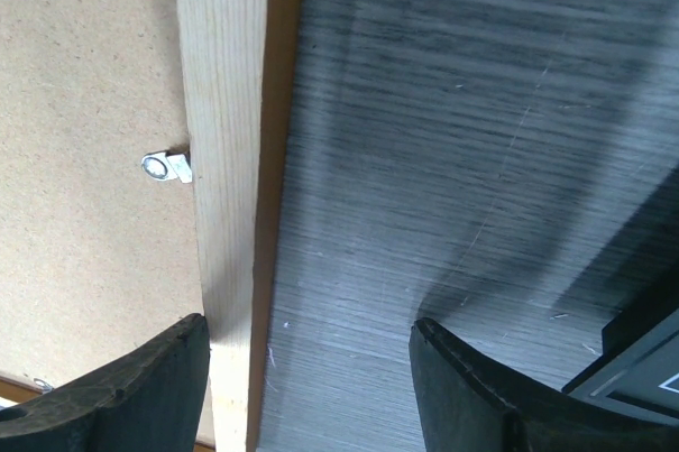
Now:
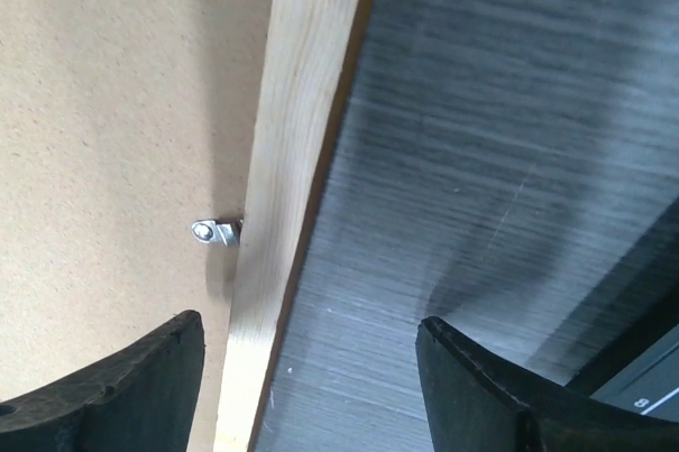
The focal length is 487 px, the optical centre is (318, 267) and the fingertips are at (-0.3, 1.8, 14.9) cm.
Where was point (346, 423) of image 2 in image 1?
[354, 379]
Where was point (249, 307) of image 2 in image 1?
[218, 254]
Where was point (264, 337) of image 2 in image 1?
[242, 288]
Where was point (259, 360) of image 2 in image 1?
[243, 316]
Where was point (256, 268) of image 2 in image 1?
[216, 204]
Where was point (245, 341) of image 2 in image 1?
[222, 295]
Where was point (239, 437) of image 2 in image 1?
[237, 400]
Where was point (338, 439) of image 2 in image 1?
[348, 396]
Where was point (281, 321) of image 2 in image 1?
[262, 269]
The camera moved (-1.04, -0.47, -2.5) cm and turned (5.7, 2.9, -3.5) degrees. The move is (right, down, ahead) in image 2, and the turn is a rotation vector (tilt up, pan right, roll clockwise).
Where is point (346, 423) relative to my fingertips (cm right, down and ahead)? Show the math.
Same point in image 1: (354, 379)
Lens distortion: small
Without the rotation = (354, 379) rotated by (-5.7, -2.9, 3.5) degrees = (321, 432)
Disparity in x = 321 − 346 = -25 px
Pixels from centre = 321 − 318 = 3 px
Depth = (focal length × move right − pixels from centre × move ahead) / disparity = (487 × (-1.04) − 3 × (-2.5)) / (-25) = (-506.48 − (-7.5)) / (-25) = -498.98 / (-25) = 20.0 cm
Right of the camera = (x − centre x) × depth / focal length = (346 − 318) × 20.0 / 487 = 1.1 cm
Down from the camera = (y − centre y) × depth / focal length = (423 − 267) × 20.0 / 487 = 6.4 cm
Offset = (right, down, depth) − fingertips = (1.1, 6.4, 20.0) − (-0.3, 1.8, 14.9) = (1.4, 4.6, 5.1) cm
If I closed now, would that point be between the fingertips? no
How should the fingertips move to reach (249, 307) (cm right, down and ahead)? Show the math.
Same point in image 1: (218, 254)
Lens distortion: small
Without the rotation = (218, 254) rotated by (-5.7, -2.9, 3.5) degrees = (191, 296)
Disparity in x = 191 − 249 = -58 px
Pixels from centre = 191 − 318 = -127 px
Depth = (focal length × move right − pixels from centre × move ahead) / disparity = (487 × (-1.04) − (-127) × (-2.5)) / (-58) = (-506.48 − 317.5) / (-58) = -823.98 / (-58) = 14.2 cm
Right of the camera = (x − centre x) × depth / focal length = (249 − 318) × 14.2 / 487 = -2.0 cm
Down from the camera = (y − centre y) × depth / focal length = (307 − 267) × 14.2 / 487 = 1.2 cm
Offset = (right, down, depth) − fingertips = (-2.0, 1.2, 14.2) − (-0.3, 1.8, 14.9) = (-1.7, -0.6, -0.7) cm
If I closed now, would that point be between the fingertips? yes
